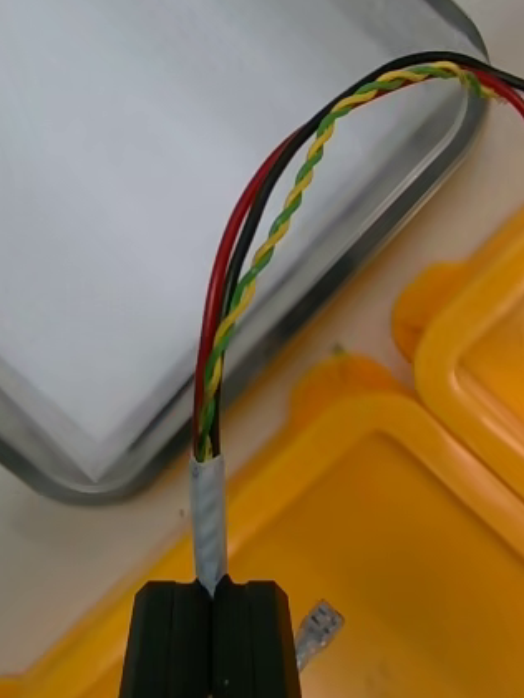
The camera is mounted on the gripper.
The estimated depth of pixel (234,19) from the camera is 25 cm.
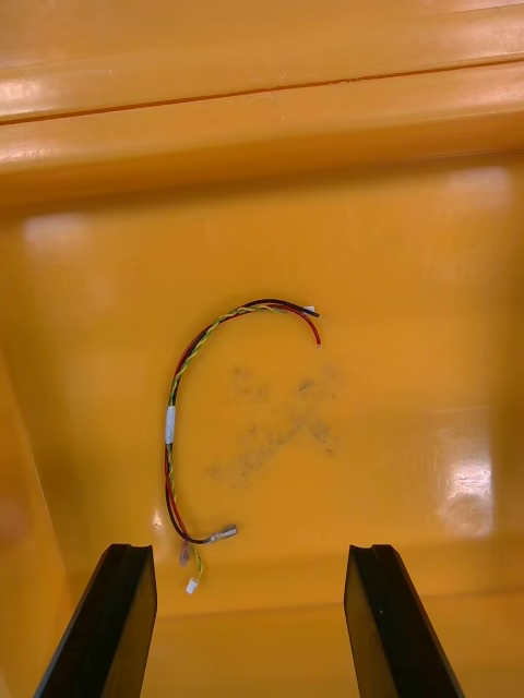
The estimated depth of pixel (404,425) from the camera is 24 cm.
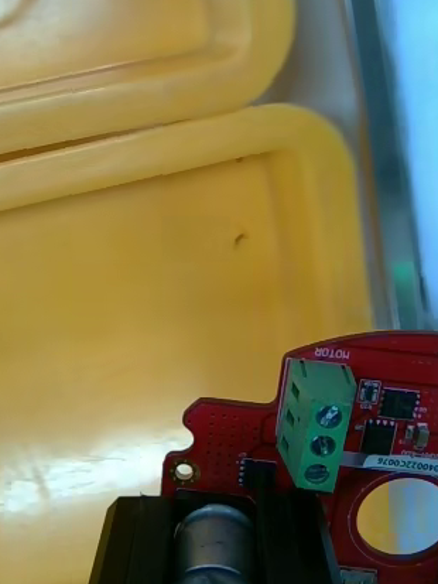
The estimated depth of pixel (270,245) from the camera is 25 cm.
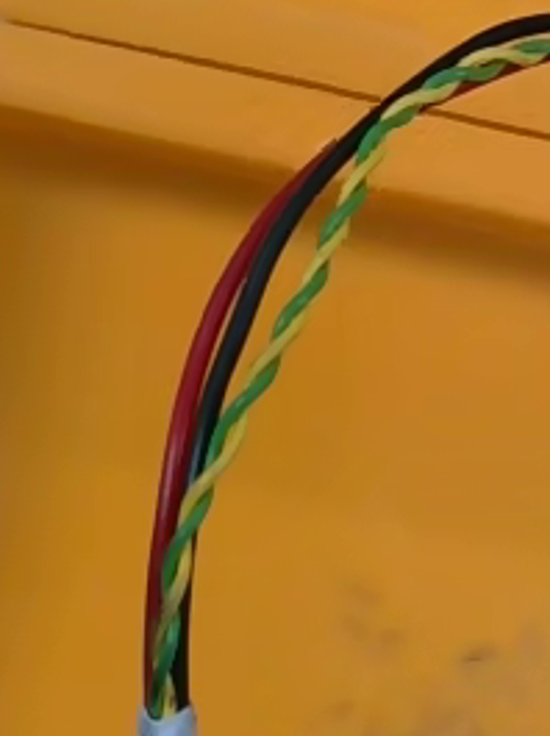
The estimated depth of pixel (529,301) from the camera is 28 cm.
